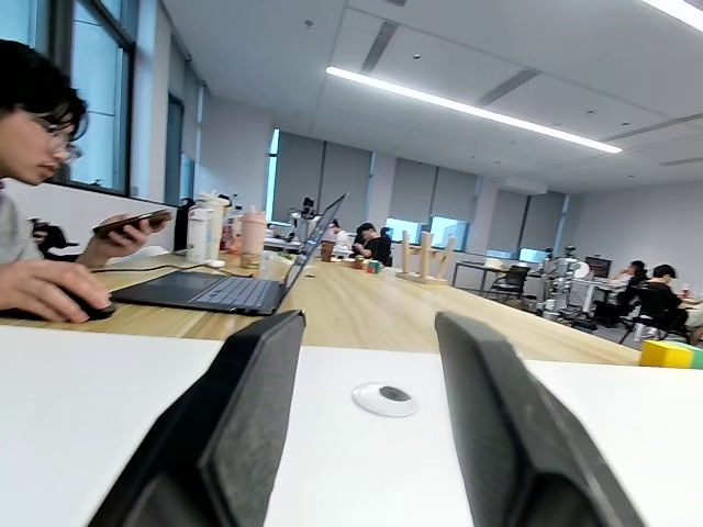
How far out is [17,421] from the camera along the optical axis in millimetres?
204

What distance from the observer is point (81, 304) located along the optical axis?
0.387 m

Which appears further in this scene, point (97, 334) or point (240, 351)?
point (97, 334)

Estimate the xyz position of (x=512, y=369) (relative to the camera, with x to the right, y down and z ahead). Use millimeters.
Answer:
(30, 16, 66)

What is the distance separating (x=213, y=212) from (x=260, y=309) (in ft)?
1.753

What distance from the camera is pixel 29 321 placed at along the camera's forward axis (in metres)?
0.360

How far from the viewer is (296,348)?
95 millimetres

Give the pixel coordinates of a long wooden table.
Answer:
(363, 312)

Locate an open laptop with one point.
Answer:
(221, 287)

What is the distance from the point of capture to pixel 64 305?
0.365m

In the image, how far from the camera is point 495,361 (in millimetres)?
68

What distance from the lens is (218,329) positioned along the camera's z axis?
1.372 feet

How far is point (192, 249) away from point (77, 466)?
2.697ft

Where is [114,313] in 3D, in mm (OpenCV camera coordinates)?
(-314, 34, 427)

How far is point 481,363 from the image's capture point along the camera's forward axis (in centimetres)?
6.8

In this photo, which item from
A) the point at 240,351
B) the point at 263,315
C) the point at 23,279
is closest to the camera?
the point at 240,351

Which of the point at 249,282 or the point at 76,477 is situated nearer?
the point at 76,477

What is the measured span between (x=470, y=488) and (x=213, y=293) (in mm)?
587

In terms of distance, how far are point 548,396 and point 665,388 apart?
0.542m
